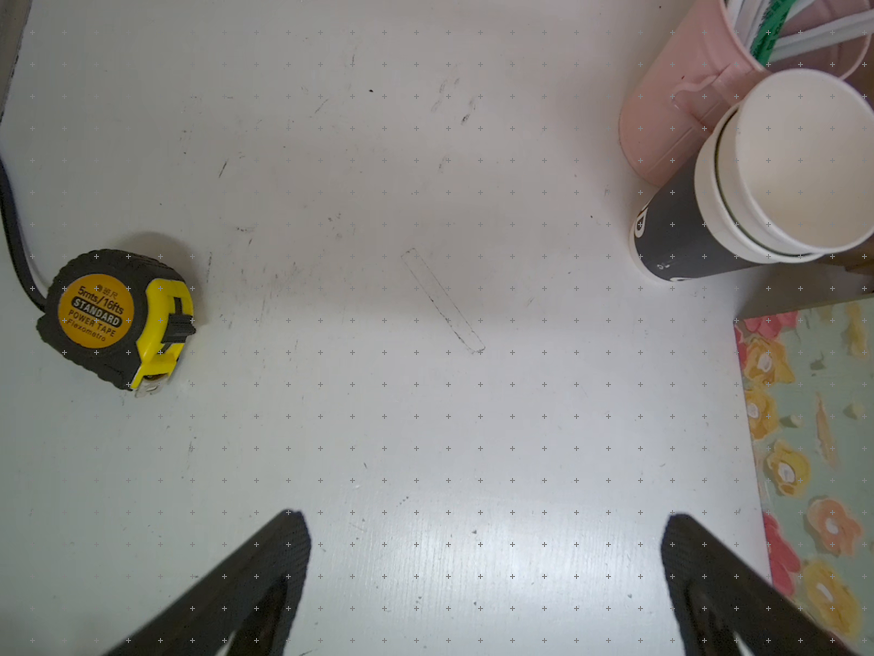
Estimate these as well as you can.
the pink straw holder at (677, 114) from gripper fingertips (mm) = 268
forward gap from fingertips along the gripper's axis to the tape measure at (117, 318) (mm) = 137
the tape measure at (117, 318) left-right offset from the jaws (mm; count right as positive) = -217
